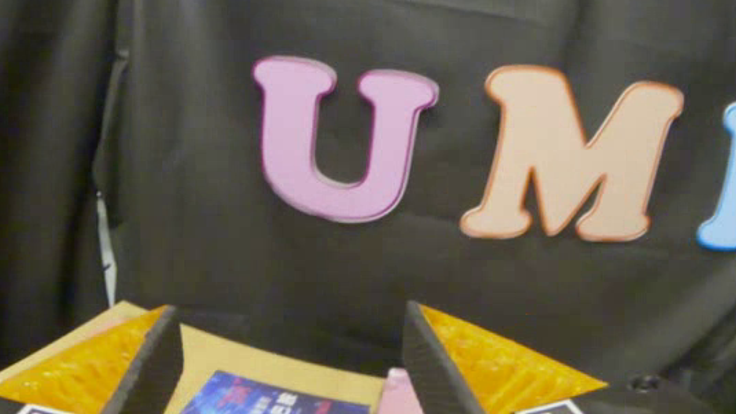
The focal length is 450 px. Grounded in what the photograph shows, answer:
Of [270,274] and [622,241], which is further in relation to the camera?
[270,274]

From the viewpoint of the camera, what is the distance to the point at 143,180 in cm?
83.1

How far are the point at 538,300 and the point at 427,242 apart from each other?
0.245 metres

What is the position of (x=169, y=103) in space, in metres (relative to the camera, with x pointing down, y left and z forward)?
(-0.224, 0.385, 0.796)

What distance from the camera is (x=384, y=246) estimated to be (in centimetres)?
79.3

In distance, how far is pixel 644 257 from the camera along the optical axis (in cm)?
71.3

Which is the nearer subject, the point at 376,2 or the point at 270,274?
the point at 376,2

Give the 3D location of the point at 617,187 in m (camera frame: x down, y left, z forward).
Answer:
(-0.019, -0.422, 0.683)

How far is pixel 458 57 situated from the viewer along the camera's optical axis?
67.1 centimetres

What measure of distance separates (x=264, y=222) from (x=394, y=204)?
0.824ft

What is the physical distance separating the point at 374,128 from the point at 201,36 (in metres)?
0.388

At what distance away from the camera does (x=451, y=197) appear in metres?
0.746

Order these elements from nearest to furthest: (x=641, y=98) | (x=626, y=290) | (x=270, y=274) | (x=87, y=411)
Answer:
(x=87, y=411) → (x=641, y=98) → (x=626, y=290) → (x=270, y=274)

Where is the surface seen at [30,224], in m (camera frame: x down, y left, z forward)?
(0.068, 0.628, 0.685)

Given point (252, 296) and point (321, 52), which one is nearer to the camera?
point (321, 52)

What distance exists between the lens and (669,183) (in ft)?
2.195

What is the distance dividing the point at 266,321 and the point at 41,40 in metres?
0.782

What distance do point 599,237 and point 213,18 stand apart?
834mm

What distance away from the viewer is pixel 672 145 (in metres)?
0.650

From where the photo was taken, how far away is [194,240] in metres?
0.871

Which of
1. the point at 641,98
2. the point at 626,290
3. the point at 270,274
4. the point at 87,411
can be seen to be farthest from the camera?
the point at 270,274

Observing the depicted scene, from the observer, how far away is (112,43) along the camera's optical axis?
2.480ft

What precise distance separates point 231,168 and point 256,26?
307 millimetres
